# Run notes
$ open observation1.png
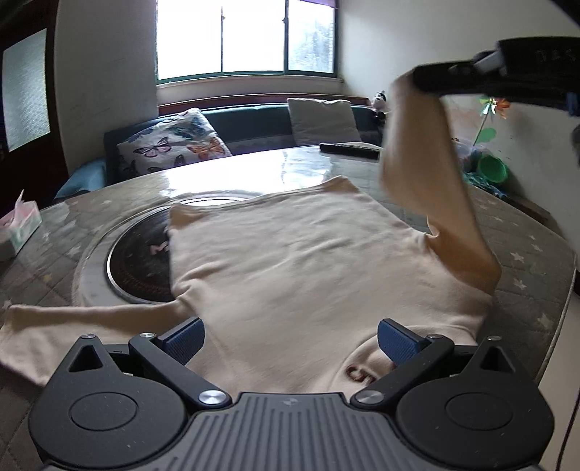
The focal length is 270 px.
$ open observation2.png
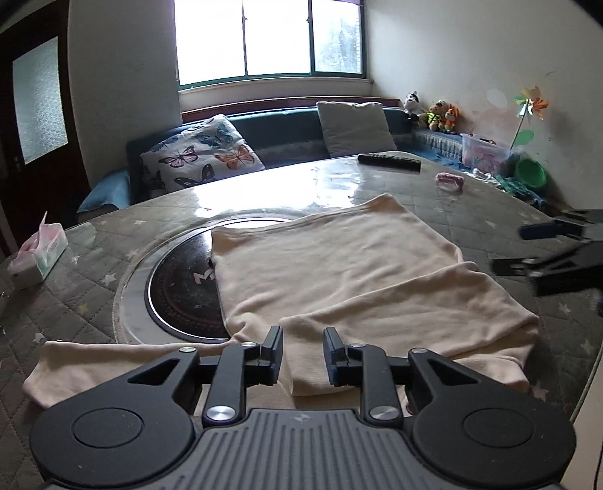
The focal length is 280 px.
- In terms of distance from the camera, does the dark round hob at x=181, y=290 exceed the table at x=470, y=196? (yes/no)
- no
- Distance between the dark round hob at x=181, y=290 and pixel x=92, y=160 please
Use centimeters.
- 186.5 cm
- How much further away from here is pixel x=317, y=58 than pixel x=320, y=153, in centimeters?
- 36.5 cm
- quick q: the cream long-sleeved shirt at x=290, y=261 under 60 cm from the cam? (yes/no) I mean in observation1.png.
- yes
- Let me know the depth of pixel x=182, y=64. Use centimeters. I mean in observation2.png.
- 188.5 cm
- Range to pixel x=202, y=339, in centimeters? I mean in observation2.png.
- 23.7 cm
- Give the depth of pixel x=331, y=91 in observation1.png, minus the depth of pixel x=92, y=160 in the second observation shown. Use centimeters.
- 124.3 cm
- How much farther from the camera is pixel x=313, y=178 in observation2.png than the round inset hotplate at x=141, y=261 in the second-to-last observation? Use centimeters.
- 28.8 cm
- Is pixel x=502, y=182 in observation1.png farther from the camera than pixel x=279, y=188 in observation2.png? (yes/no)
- yes
